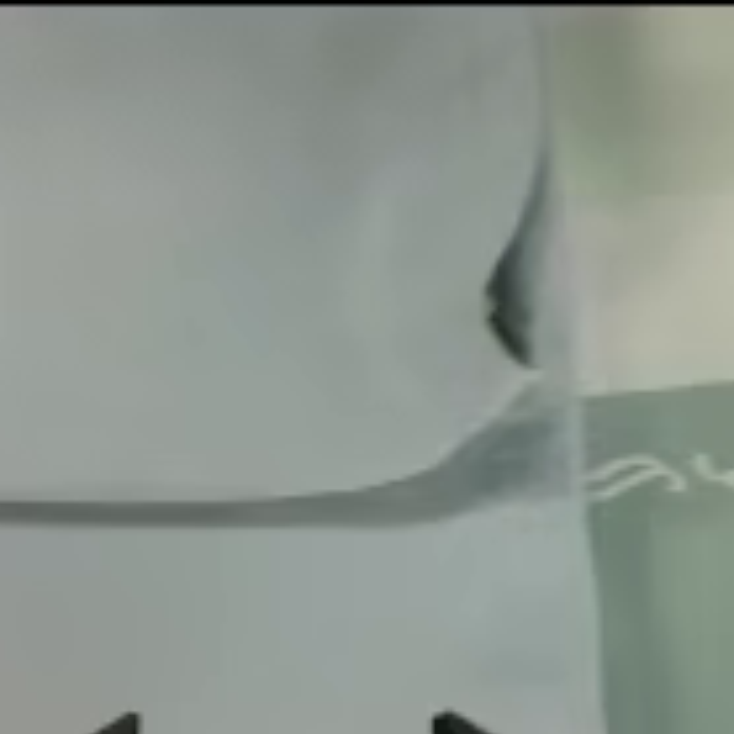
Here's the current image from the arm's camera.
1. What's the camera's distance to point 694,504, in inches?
10.9 inches.
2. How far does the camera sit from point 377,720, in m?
0.318 metres.
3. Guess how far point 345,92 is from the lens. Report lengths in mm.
302 millimetres.
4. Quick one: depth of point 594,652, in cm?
29.0 centimetres.
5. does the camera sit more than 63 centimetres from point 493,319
No.
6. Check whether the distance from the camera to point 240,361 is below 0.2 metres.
No.
